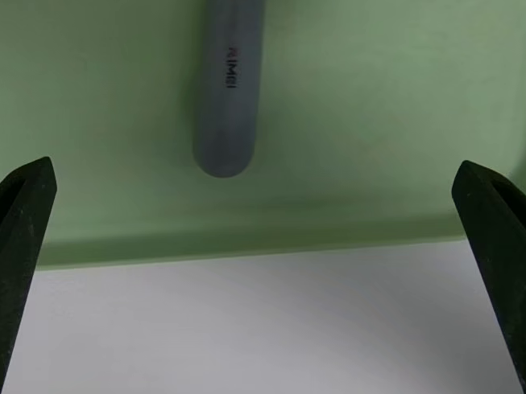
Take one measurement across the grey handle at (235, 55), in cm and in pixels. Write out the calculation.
Actual size ≈ 1.9 cm
Edges: (204, 53), (261, 58)
Apparent size = √((261 - 204)² + (58 - 53)²) = 57 px
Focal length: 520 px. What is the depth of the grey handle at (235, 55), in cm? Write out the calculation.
Depth = focal length × actual size / apparent size = 520 × 1.9 / 57 = 17.3 cm
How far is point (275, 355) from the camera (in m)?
0.278
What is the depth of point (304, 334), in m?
0.269
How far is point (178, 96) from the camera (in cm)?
20.3
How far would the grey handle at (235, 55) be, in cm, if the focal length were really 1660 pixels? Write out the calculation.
Depth = focal length × actual size / apparent size = 1660 × 1.9 / 57 = 55.3 cm
